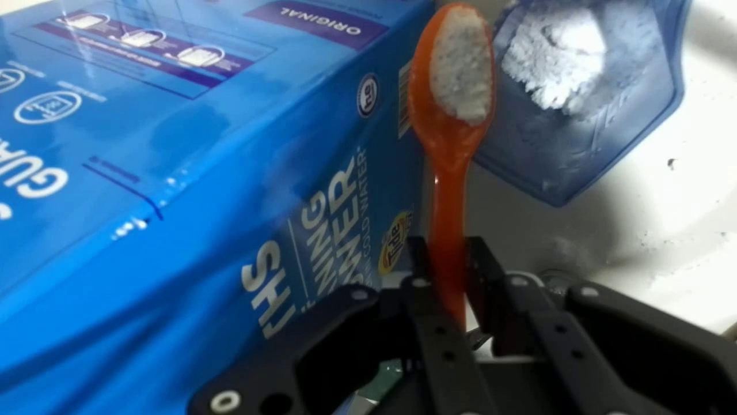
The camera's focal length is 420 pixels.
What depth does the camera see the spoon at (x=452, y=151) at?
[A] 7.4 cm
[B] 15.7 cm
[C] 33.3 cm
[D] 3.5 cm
B

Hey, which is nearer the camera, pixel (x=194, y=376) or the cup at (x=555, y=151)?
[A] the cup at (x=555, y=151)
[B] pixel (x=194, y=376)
B

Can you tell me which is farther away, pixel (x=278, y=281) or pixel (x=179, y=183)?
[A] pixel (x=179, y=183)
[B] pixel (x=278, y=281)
B

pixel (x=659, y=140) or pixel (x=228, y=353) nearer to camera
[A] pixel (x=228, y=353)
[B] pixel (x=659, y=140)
A

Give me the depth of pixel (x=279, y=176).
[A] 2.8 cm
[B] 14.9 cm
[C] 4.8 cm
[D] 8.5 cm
B

